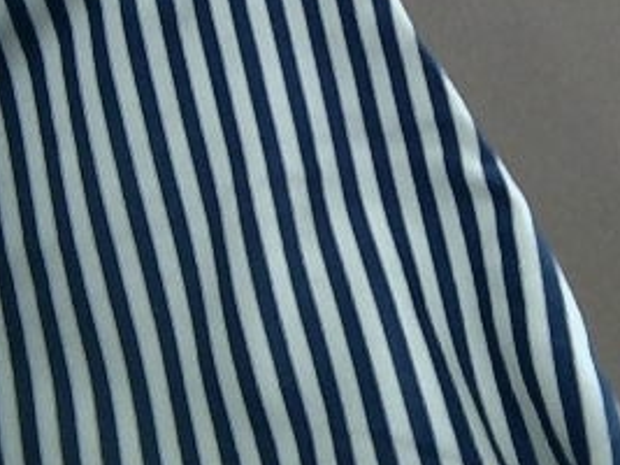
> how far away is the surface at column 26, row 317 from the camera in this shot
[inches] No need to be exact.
8 inches
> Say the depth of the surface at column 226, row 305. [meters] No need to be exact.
0.20 meters
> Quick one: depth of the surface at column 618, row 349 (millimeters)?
206 millimeters
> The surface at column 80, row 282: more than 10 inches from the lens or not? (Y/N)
N
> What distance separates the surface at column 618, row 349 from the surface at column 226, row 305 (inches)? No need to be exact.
3 inches
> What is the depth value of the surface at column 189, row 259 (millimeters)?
198 millimeters
